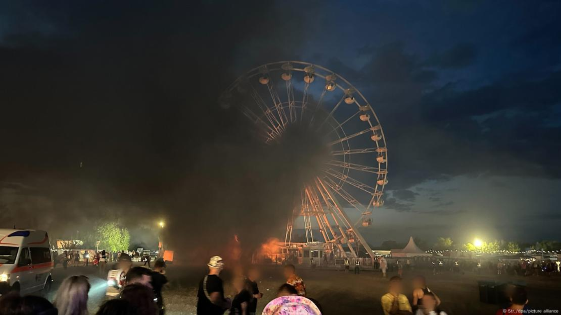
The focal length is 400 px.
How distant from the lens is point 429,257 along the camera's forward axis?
45438 mm

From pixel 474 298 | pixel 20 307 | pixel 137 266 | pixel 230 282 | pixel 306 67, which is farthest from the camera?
pixel 306 67

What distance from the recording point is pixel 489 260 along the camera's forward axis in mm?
45219

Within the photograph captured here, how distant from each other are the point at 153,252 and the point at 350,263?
5382cm

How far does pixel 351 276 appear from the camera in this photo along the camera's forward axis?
2528cm

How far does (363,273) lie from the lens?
94.2 ft

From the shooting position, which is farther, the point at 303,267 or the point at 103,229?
the point at 103,229

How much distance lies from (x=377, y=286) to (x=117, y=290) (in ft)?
44.8

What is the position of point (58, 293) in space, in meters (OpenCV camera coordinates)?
(-1.93, 1.18, 3.51)

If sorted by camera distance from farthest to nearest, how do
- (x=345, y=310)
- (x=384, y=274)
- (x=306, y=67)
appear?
(x=306, y=67), (x=384, y=274), (x=345, y=310)

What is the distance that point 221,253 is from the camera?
3341cm

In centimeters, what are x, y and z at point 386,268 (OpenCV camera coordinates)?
(752, 790, 2873)

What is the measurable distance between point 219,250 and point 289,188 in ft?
26.0

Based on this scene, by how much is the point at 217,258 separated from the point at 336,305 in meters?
8.62

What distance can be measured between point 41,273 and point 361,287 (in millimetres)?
12967

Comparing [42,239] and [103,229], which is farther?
[103,229]

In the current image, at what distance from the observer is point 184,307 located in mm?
11547

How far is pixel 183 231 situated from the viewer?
117 ft

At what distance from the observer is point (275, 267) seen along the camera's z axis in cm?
3147

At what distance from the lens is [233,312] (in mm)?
5996

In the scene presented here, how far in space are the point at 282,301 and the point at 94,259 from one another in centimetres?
3527

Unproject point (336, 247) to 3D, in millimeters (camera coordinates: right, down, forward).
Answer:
(5074, 8137, 36312)

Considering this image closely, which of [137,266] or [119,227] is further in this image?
[119,227]
